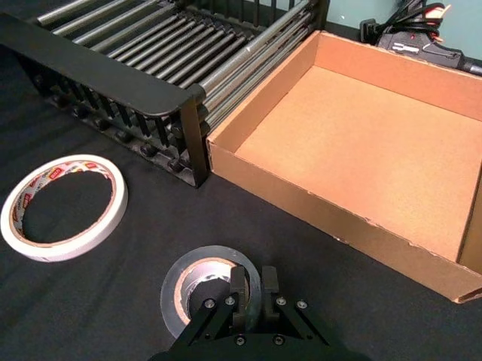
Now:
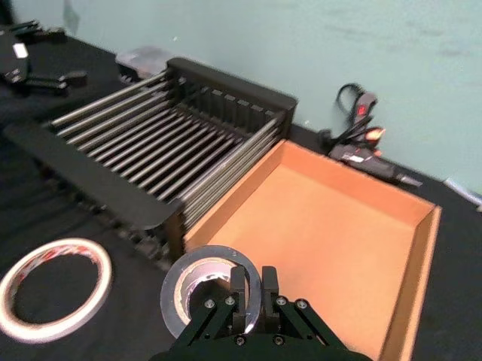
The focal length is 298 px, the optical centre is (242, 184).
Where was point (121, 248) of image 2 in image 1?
[135, 163]
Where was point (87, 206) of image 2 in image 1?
[93, 120]
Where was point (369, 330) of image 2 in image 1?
[439, 238]
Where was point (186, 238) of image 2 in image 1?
[209, 139]
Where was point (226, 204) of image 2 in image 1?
[254, 103]
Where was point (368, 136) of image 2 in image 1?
[428, 15]
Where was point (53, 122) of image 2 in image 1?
[39, 19]
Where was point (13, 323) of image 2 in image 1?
[23, 243]
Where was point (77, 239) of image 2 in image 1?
[85, 155]
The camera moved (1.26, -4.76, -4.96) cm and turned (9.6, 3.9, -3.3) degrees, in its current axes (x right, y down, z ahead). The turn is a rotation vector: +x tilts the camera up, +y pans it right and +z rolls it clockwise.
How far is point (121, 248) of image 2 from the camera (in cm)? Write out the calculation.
Same point in image 1: (135, 163)
Lens distortion: small
Corrected for the turn = (135, 163) rotated by (-9.6, -3.9, 3.3) degrees = (111, 206)
Shift in y = 206 - 248 = -42 px
Pixels from centre = 206 - 184 = 22 px
Depth = (focal length · move down - pixels from centre · move ahead) / shift = (298 · (-4.76) - 22 · (-4.96)) / (-42) = (-1418.48 - (-109.12)) / (-42) = -1309.36 / (-42) = 31.2 cm
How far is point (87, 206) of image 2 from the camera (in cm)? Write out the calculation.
Same point in image 1: (93, 120)
Lens distortion: small
Corrected for the turn = (93, 120) rotated by (-9.6, -3.9, 3.3) degrees = (73, 160)
Shift in y = 160 - 206 = -46 px
Pixels from centre = 160 - 184 = -24 px
Depth = (focal length · move down - pixels from centre · move ahead) / shift = (298 · (-4.76) - (-24) · (-4.96)) / (-46) = (-1418.48 - 119.04) / (-46) = -1537.52 / (-46) = 33.4 cm
